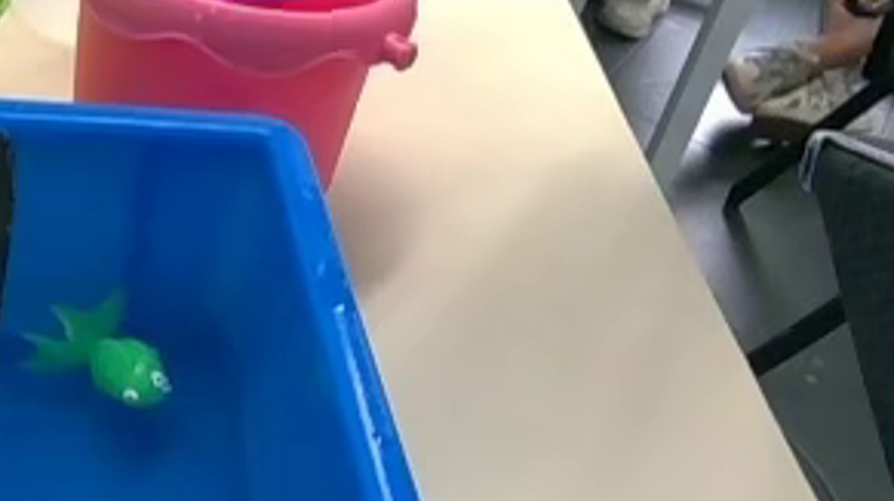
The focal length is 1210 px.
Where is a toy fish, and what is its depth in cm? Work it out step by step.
Pixel: (124, 364)
Opposite edges: (92, 378), (122, 301)
Size in pixels = √((122 − 92)² + (378 − 301)²) = 83 px
Real size ≈ 2.2 cm
Depth = focal length × real size ÷ size in pixels = 1210 × 2.2 ÷ 83 = 32.1 cm
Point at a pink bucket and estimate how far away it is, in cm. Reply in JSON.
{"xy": [167, 41], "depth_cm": 33.9}
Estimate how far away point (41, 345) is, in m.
0.309
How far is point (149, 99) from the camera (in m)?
0.351
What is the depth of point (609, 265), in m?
0.437
